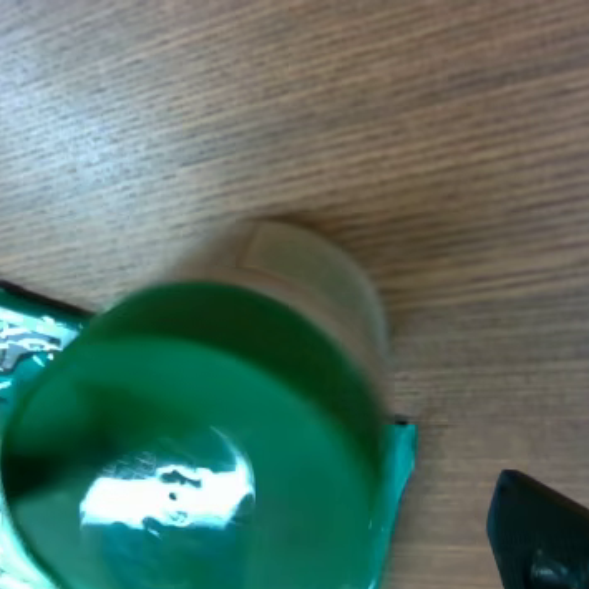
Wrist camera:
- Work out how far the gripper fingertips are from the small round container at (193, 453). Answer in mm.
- The separation between the fingertips and the small round container at (193, 453) measures 19 millimeters.
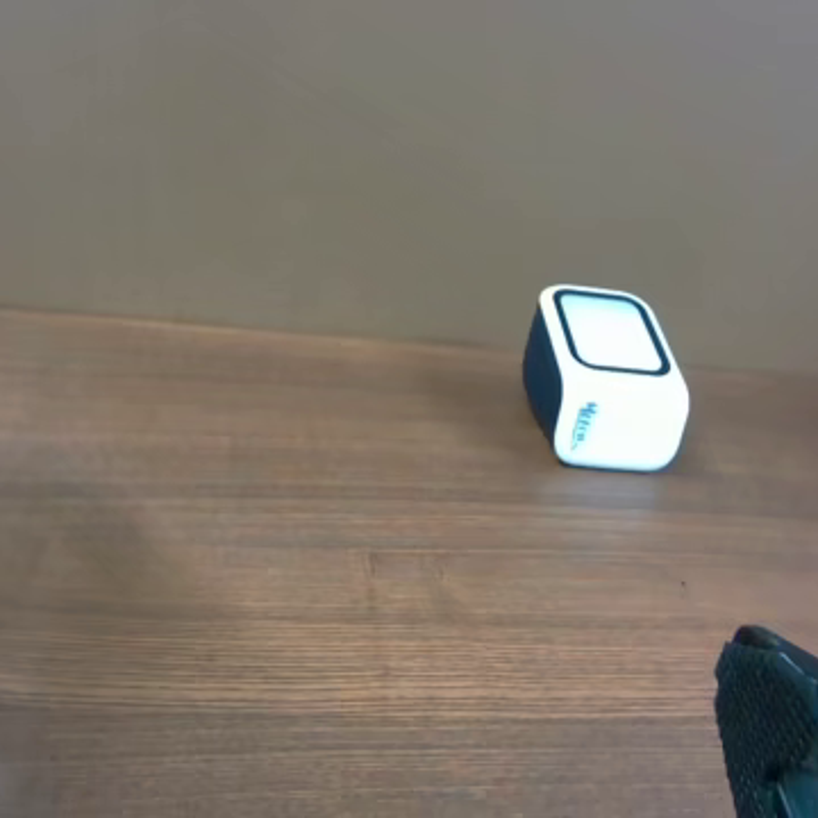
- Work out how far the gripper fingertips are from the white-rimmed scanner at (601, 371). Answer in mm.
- The separation between the fingertips and the white-rimmed scanner at (601, 371) measures 431 millimeters.
